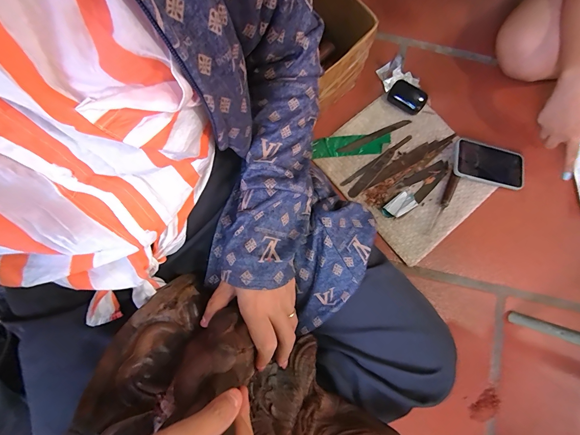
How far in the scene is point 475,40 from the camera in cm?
82.9

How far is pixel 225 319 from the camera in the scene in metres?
0.299

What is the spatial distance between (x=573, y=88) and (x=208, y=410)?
693mm

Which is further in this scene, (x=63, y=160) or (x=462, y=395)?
(x=462, y=395)

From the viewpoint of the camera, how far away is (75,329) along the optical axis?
319 millimetres

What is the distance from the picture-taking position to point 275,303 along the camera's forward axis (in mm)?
307

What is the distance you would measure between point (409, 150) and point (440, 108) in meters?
0.184

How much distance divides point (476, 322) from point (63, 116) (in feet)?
2.170

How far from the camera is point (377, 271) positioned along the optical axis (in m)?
0.354

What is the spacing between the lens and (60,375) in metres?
0.317

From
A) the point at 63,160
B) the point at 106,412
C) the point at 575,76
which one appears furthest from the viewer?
the point at 575,76

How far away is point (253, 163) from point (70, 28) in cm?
17.2

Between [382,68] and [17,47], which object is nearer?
[17,47]

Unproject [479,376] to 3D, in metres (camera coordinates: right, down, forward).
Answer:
(0.342, 0.288, 0.541)

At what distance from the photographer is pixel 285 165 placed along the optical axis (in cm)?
31.2

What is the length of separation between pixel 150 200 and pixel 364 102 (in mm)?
547

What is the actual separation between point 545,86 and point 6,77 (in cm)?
79.0

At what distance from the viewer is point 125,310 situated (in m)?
0.342

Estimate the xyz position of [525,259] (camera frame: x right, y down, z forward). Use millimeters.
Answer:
(466, 82, 589)

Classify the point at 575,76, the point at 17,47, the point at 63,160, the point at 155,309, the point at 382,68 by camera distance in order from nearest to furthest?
the point at 17,47
the point at 63,160
the point at 155,309
the point at 575,76
the point at 382,68

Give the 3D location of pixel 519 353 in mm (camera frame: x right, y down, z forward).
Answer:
(419, 248, 545)

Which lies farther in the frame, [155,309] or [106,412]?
[155,309]

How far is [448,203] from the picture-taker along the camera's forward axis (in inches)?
23.33
